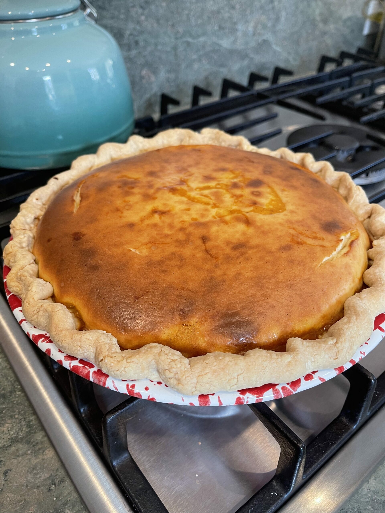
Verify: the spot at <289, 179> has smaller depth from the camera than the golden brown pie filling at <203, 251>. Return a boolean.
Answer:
false
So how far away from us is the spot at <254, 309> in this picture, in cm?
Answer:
38.5 centimeters
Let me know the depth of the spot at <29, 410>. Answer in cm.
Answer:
41.7 centimeters
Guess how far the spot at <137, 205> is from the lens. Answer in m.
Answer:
0.448 meters
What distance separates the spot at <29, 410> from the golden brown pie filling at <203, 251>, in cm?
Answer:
15.8 centimeters
